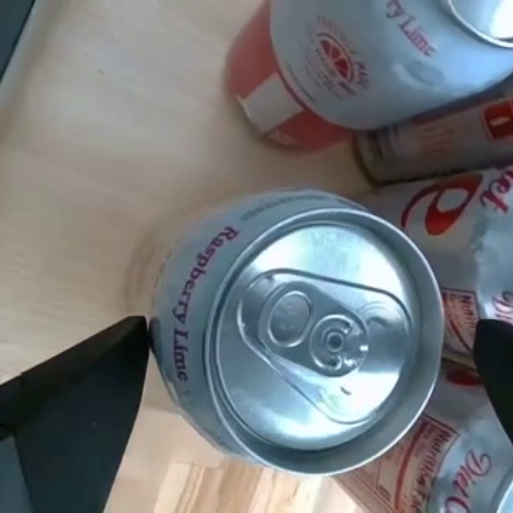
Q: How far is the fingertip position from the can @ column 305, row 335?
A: 0.6 in
